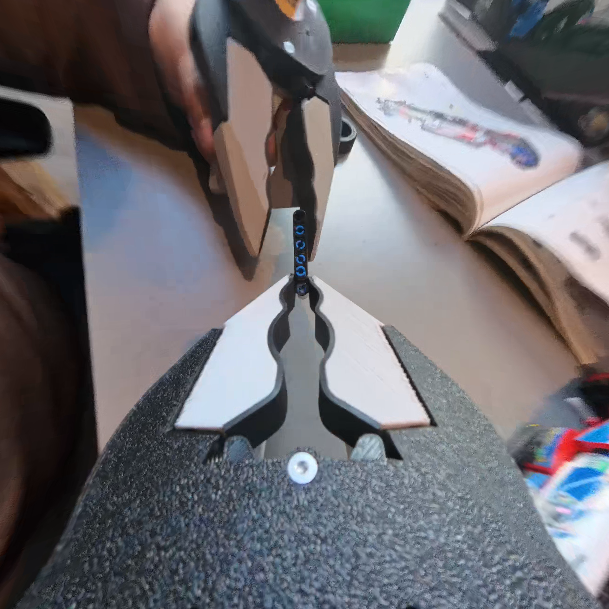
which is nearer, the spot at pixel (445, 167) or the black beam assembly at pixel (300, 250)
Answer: Looks like the black beam assembly at pixel (300, 250).
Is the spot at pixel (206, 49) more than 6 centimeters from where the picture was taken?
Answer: Yes.
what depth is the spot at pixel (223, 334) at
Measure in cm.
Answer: 9.3 centimeters, roughly.
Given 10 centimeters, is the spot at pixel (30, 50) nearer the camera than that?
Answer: No.
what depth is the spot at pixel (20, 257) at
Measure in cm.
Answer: The depth is 27.6 centimeters.
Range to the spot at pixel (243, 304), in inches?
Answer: Its depth is about 7.3 inches.
